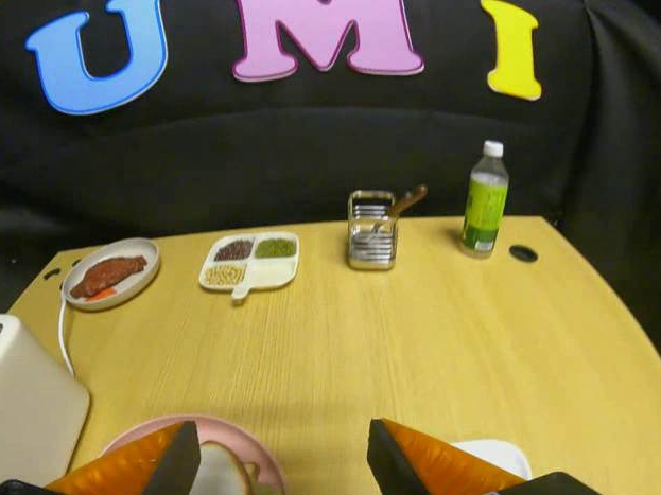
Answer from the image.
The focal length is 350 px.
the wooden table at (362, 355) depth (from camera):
39.3 cm
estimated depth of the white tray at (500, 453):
25.3 cm
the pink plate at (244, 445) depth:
26.8 cm
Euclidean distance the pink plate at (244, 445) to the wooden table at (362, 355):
18.3 cm
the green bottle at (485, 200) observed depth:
49.4 cm
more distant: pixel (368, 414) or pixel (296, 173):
Pixel (296, 173)
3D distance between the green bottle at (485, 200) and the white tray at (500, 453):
39.4 cm
